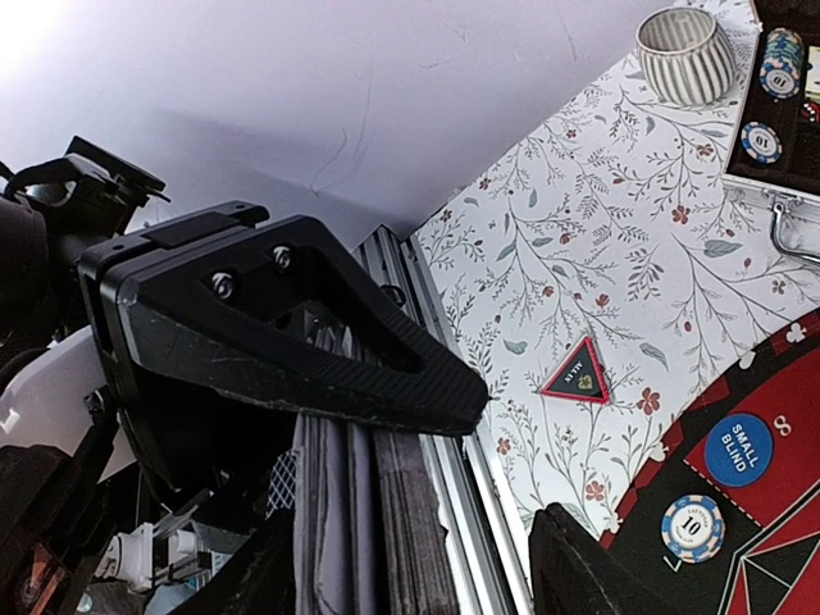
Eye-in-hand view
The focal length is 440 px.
<question>Is the striped cup closer to the image's right edge than to its left edge?</question>
<answer>yes</answer>
<question>Suppose the striped cup gets flicked horizontally so it leaves the picture as soon as possible. Does it go left or right?</question>
<answer>right</answer>
